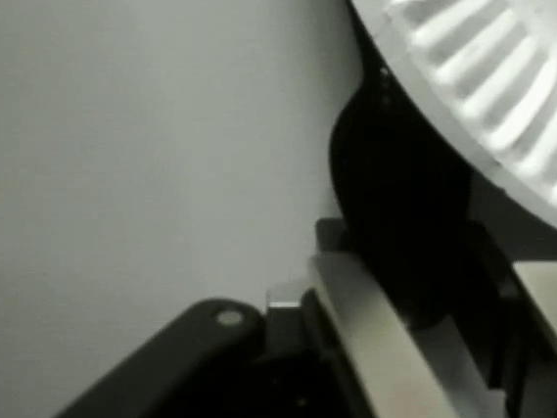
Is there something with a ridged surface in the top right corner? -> Yes, a whitish ridged object
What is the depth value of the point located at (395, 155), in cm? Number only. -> 16.5
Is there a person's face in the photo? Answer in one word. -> No
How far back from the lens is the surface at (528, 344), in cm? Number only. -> 13.1
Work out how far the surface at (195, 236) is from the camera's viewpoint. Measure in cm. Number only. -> 18.1
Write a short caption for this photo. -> Gripper near a ridged white object
